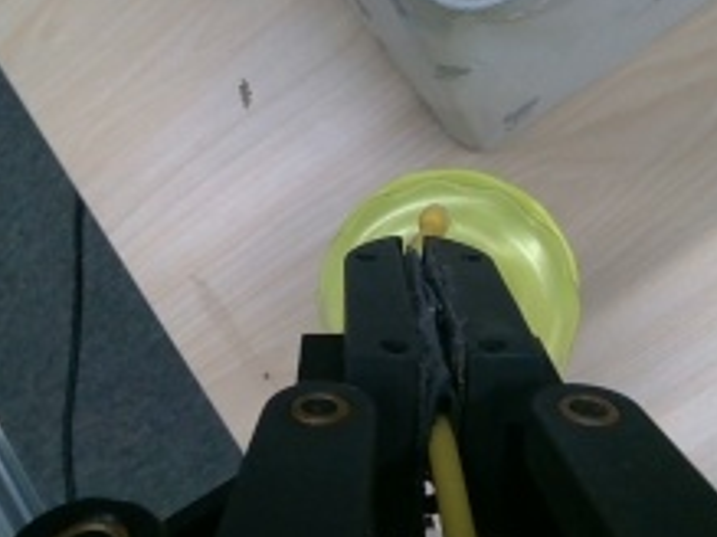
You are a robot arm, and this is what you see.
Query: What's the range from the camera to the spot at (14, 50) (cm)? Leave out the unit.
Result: 41.5
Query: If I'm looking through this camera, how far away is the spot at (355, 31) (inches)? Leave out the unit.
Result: 14.6
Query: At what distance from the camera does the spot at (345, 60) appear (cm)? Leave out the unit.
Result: 37.1
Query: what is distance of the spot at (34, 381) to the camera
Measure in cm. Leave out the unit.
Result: 112.2
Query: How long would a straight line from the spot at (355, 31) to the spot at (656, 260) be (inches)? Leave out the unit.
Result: 7.5
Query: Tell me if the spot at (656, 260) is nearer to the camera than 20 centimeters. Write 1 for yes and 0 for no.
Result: 0
